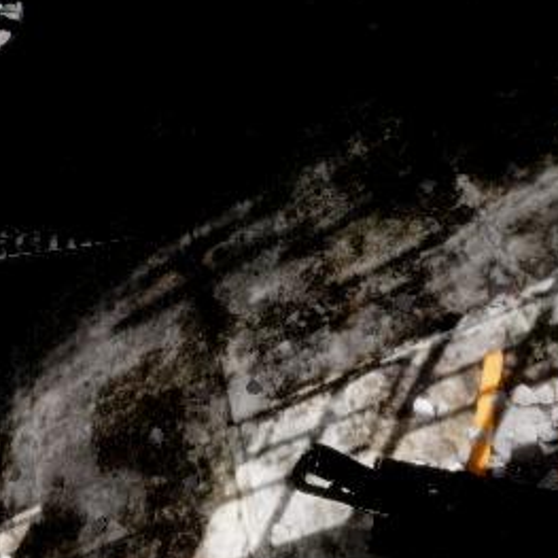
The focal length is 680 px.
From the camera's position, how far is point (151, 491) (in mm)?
6705

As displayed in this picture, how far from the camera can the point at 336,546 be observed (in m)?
5.58

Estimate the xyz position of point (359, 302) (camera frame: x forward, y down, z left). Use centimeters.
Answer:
(643, 22, -68)

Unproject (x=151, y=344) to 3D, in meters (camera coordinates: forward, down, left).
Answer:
(7.54, 0.75, 1.49)

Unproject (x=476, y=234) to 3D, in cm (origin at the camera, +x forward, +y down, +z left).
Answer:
(614, -38, -162)

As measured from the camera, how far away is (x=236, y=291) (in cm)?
723

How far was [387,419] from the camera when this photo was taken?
5.83 meters

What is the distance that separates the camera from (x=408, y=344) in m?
6.01

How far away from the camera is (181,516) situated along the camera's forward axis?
641 cm

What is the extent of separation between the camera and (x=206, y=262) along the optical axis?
763 cm

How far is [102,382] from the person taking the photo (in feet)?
25.2

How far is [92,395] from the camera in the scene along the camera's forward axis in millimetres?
7684
